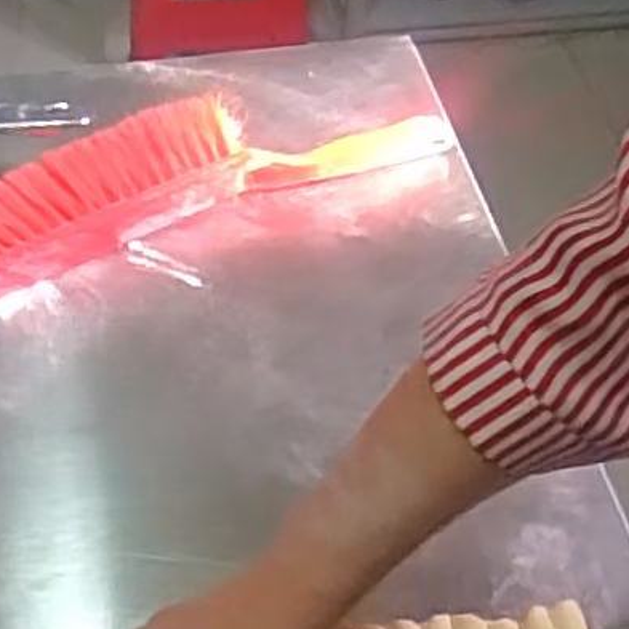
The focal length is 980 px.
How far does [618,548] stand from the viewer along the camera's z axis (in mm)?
571

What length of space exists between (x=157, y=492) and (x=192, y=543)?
1.49 inches

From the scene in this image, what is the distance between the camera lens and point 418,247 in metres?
0.708

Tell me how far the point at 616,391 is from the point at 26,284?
40.2 cm

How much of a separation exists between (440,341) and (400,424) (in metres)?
0.037

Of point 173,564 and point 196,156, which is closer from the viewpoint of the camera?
point 173,564

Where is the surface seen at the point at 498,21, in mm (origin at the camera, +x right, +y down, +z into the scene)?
(437, -704, 2351)

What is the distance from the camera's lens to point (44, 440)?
59.4 cm

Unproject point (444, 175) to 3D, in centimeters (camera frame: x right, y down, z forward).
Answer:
(9.6, -10.7, 75.2)

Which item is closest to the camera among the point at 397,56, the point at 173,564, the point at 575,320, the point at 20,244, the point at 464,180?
the point at 575,320

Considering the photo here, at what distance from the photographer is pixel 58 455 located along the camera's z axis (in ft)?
1.930

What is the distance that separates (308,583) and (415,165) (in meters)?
0.404

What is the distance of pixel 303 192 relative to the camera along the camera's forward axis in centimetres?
73.3

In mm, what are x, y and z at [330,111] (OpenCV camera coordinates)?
(13, -165, 783)

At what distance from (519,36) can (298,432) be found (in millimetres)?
1996

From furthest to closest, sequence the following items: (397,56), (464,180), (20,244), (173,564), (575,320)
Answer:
(397,56), (464,180), (20,244), (173,564), (575,320)

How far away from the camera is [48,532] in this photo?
55.3 cm

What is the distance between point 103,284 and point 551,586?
0.330 m

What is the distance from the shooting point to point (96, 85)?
2.664ft

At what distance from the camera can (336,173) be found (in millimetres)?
748

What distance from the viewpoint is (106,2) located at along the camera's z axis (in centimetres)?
241.5

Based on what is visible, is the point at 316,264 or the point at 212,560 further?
the point at 316,264

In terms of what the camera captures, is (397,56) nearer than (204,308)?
No
